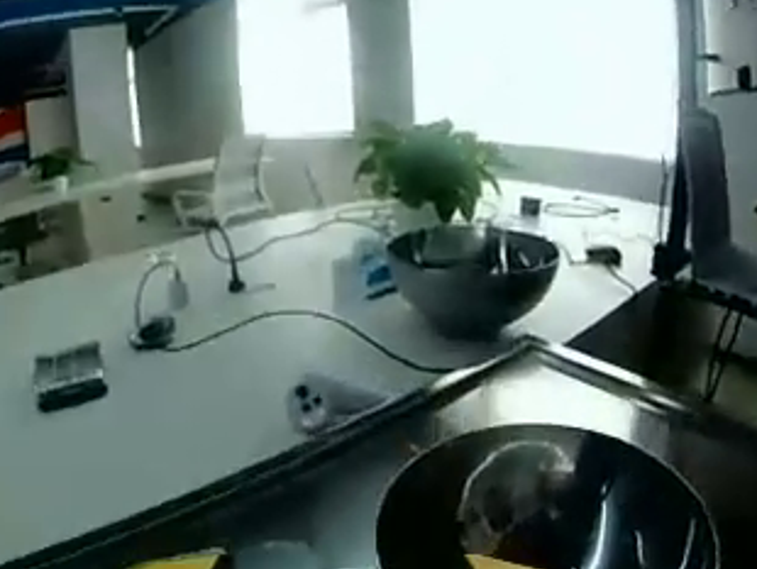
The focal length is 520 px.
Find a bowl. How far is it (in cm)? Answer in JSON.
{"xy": [472, 279], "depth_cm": 66.9}
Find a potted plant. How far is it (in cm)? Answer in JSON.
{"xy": [433, 169], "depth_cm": 113.4}
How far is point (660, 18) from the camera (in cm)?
182.4
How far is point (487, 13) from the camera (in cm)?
259.1
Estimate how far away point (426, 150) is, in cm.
114.0
